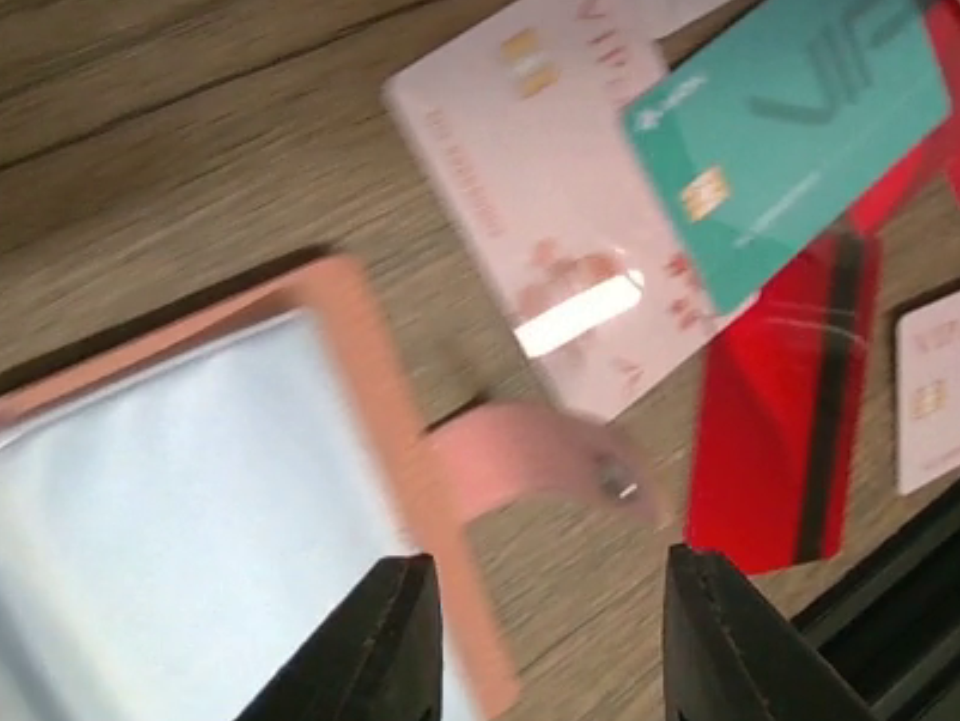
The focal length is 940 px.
Does the red card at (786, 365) need moving right or left to be centred horizontally in the frame?
left
Is a 0.06 meters forward movement of the gripper going to overshoot the red card with the fingertips?
no
